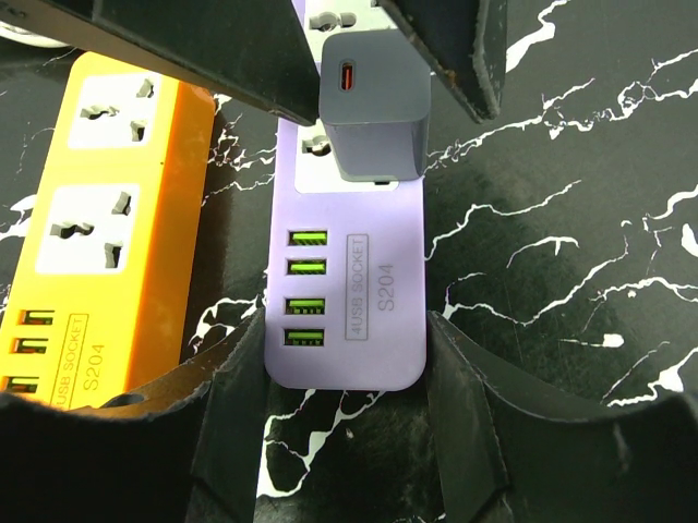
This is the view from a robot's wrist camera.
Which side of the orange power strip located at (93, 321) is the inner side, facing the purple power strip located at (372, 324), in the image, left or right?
right
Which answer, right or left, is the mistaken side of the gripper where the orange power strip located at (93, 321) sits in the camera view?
right
